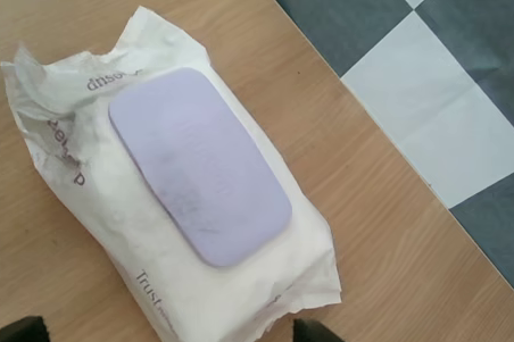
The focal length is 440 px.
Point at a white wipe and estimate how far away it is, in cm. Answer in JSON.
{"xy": [208, 313], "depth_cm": 22.4}
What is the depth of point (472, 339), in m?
0.358
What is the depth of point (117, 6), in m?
0.346
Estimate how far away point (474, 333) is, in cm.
36.0
